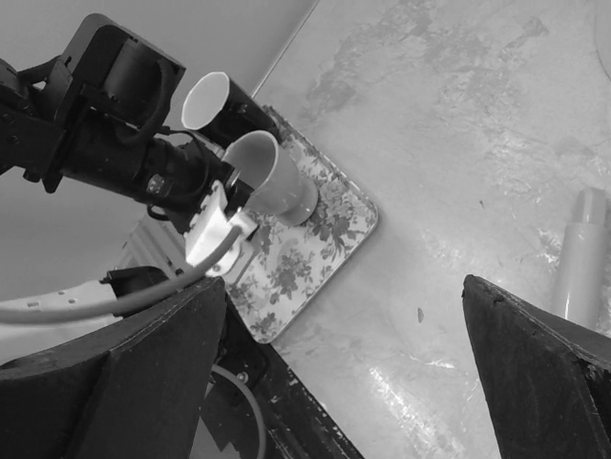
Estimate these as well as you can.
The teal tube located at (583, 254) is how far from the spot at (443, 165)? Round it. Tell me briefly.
About 17 cm apart.
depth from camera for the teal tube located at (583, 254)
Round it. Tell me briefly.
30 cm from the camera.
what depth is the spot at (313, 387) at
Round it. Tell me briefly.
Around 44 cm.
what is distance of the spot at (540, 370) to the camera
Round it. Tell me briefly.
Close to 9 cm.
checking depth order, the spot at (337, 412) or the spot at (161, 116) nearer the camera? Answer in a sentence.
The spot at (161, 116) is closest.
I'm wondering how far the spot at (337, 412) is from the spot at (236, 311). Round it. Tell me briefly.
Close to 19 cm.
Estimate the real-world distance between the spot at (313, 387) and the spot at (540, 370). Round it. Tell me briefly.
Close to 38 cm.
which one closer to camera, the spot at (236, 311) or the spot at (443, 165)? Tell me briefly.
The spot at (443, 165), it seems.
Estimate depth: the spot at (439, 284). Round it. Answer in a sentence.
That's 39 cm.
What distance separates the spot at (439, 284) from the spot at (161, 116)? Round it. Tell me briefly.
Just about 29 cm.
